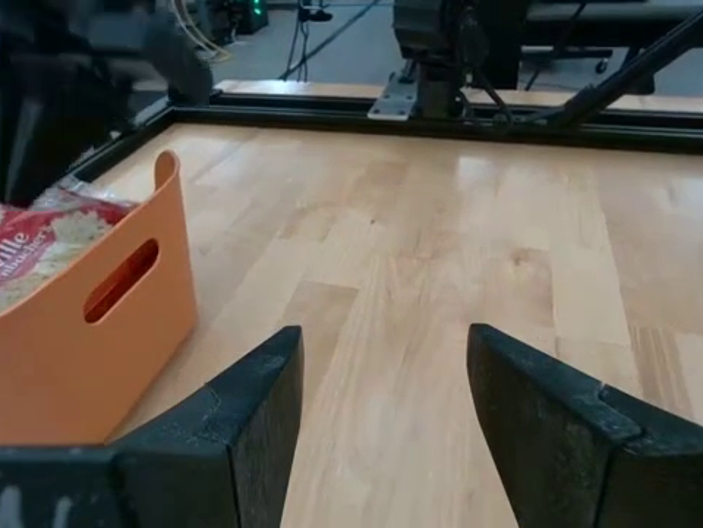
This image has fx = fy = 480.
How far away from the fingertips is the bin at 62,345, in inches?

6.9

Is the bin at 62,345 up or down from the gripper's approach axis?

down

